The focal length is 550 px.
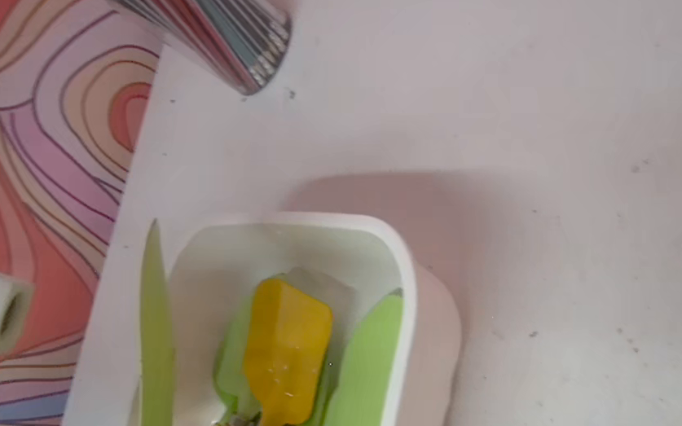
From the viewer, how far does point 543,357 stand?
265 mm

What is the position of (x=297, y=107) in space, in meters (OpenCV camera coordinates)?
(-0.036, -0.082, 0.506)

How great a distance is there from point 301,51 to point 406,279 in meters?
0.326

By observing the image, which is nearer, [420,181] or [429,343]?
[429,343]

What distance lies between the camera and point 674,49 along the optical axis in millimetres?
278

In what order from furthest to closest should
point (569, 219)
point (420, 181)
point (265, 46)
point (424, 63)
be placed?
point (265, 46) → point (424, 63) → point (420, 181) → point (569, 219)

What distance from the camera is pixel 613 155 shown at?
279 millimetres

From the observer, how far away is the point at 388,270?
33.1cm

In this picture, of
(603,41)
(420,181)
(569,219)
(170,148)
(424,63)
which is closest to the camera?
(569,219)

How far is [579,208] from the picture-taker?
0.924ft

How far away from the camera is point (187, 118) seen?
65.8 centimetres

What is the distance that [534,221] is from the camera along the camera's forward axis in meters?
0.297

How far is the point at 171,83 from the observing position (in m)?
0.723

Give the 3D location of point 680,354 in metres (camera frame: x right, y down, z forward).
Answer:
(0.149, 0.057, 0.223)

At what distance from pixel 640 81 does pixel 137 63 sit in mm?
693

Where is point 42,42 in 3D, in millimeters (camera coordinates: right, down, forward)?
(-360, -185, 741)

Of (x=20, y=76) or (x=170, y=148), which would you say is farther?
(x=20, y=76)

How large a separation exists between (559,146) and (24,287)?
279mm

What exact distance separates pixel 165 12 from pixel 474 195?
31.2 centimetres

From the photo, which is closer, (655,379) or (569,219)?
(655,379)

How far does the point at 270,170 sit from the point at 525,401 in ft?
1.015

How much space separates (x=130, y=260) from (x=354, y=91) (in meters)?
0.348

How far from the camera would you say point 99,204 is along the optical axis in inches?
30.37
